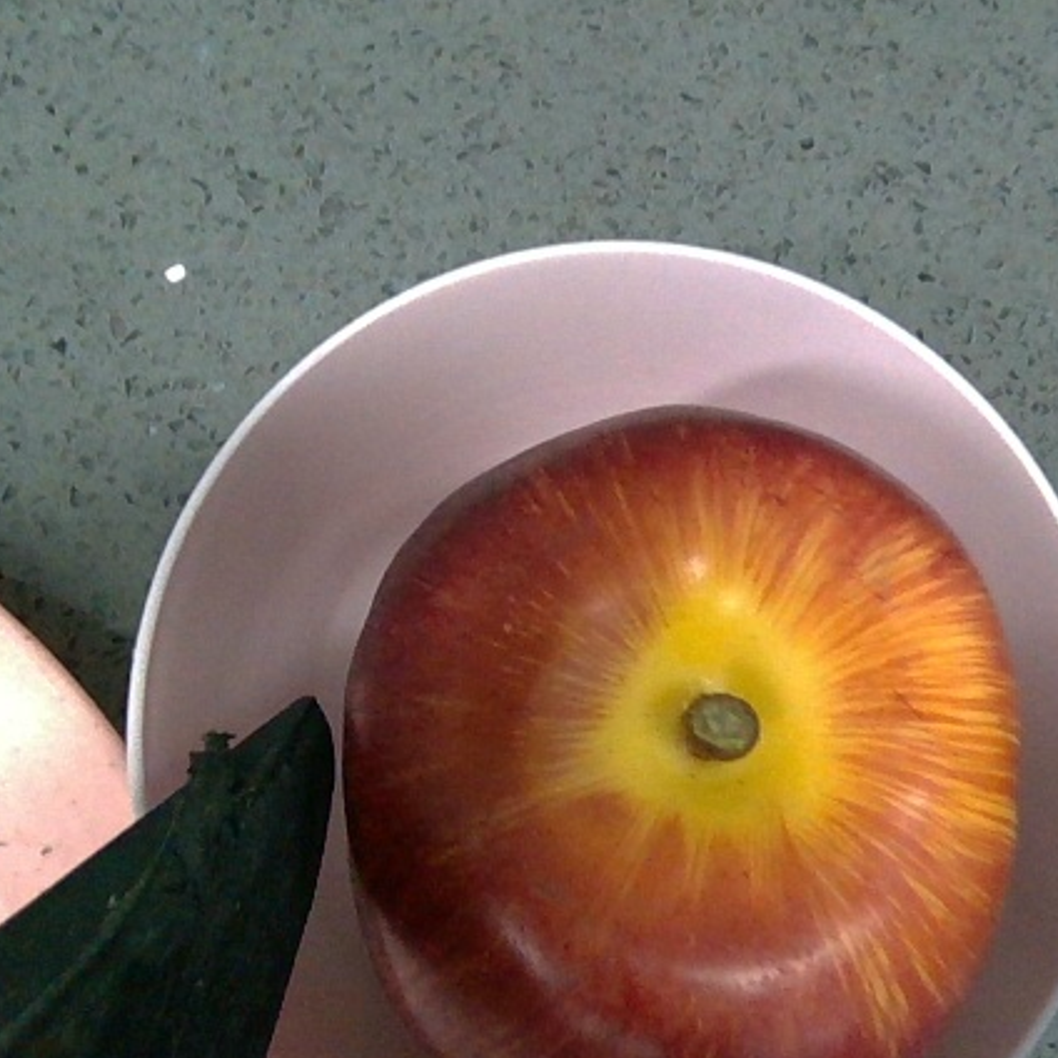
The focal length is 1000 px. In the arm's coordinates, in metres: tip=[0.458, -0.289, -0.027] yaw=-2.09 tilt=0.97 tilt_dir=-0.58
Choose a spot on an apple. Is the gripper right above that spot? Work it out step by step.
Apple: pixel (679, 699)
Where the gripper would land: (742, 734)
Gap right in the picture ≈ -0.008 m
Gap up in the picture ≈ 0.000 m
Picture right, in the arm's axes = (cos(yaw), sin(yaw)) = (cos(-2.09), sin(-2.09)) = (-0.496, -0.868)
Picture up, in the arm's axes = (-sin(yaw), cos(yaw)) = (0.868, -0.496)
Move = gap right × picture right + gap up × picture up = -0.008 × (-0.496, -0.868) + 0.000 × (0.868, -0.496) = (0.004, 0.007) m
New position = tip + move = (0.458, -0.289) + (0.004, 0.007) = (0.462, -0.282) m
Distance to move = √(0.004² + 0.007²) = 0.008 m
Lined up (within 0.02 m)? 0.008 < 0.02, so yes
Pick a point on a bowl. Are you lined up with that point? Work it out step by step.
Bowl: pixel (520, 350)
Where the gripper would land: (742, 734)
Gap right in the picture ≈ -0.026 m
Gap up in the picture ≈ 0.056 m
Picture right, in the arm's axes = (cos(yaw), sin(yaw)) = (cos(-2.09), sin(-2.09)) = (-0.496, -0.868)
Picture up, in the arm's axes = (-sin(yaw), cos(yaw)) = (0.868, -0.496)
Move = gap right × picture right + gap up × picture up = -0.026 × (-0.496, -0.868) + 0.056 × (0.868, -0.496) = (0.062, -0.005) m
New position = tip + move = (0.458, -0.289) + (0.062, -0.005) = (0.520, -0.294) m
Distance to move = √(0.062² + (-0.005)²) = 0.062 m
Lined up (within 0.02 m)? 0.062 ≥ 0.02, so no
